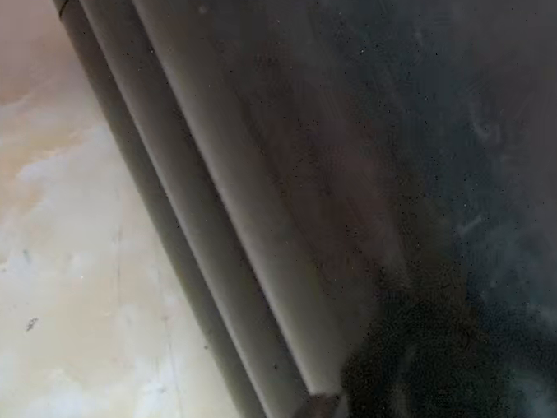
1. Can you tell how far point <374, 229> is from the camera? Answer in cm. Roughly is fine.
approx. 9 centimetres
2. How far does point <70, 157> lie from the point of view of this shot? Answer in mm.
approx. 255 millimetres
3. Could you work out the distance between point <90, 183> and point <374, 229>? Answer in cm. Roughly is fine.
approx. 19 centimetres
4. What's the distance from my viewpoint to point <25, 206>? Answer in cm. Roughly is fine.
approx. 25 centimetres
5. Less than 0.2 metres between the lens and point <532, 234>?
yes
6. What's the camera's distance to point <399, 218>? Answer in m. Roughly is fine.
approx. 0.09 metres
